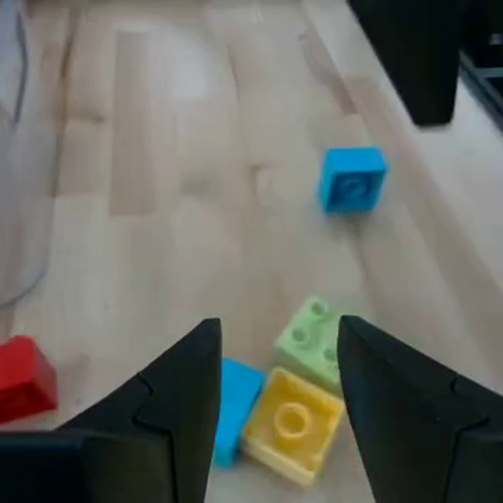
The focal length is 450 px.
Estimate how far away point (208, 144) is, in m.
0.304
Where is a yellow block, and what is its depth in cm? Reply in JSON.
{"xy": [295, 422], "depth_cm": 17.5}
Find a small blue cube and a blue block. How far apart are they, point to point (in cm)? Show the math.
Small blue cube: at (352, 178), depth ≈ 25.1 cm
Blue block: at (236, 405), depth ≈ 16.7 cm
Gap in the image plane ≈ 11.7 cm
Depth gap = 25.1 - 16.7 = 8.4 cm
Distance = √(gap in the image plane² + depth gap²) = √(11.7² + 8.4²) = 14.4 cm
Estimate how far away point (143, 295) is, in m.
0.231
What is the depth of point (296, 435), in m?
0.171
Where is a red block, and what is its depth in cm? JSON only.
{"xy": [2, 380], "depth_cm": 17.0}
